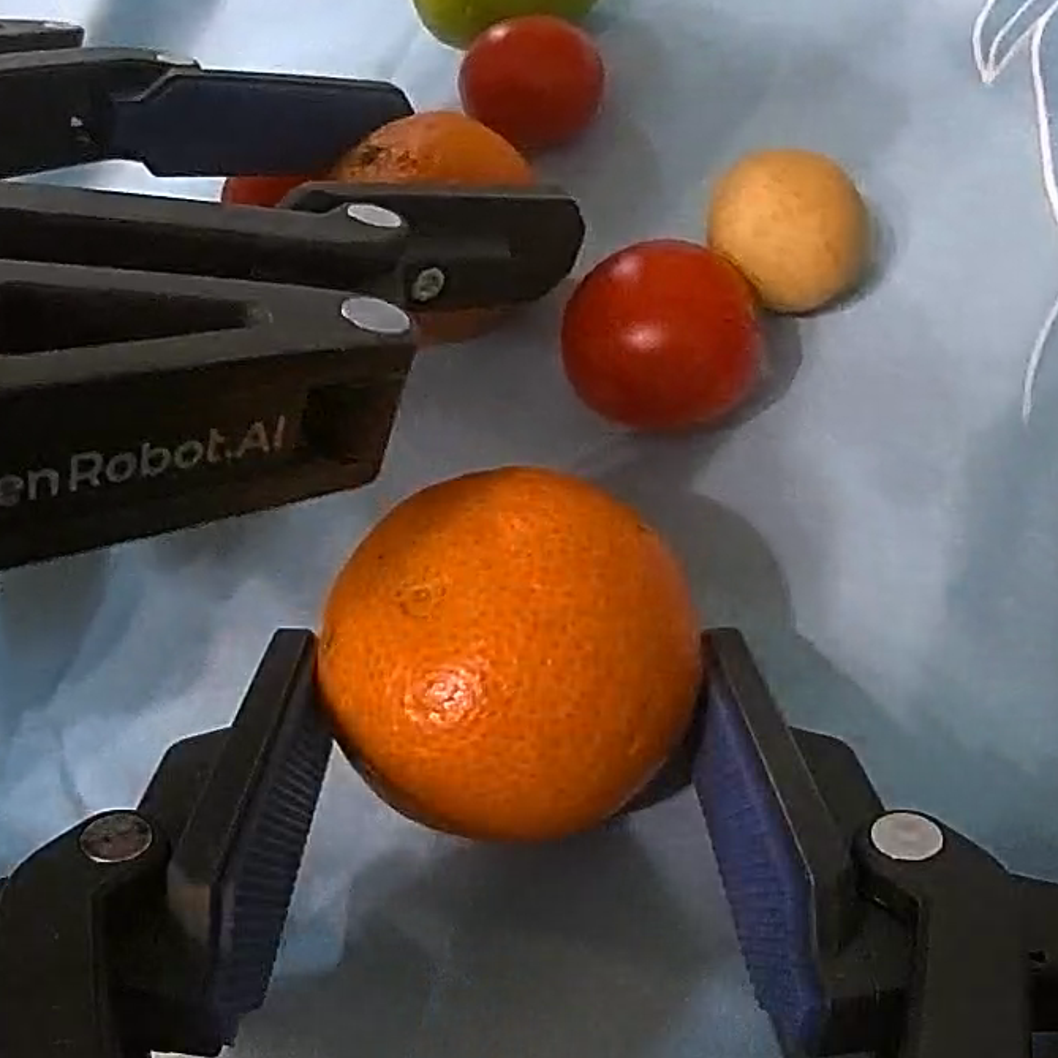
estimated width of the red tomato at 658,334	2.9cm
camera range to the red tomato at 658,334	13.4cm
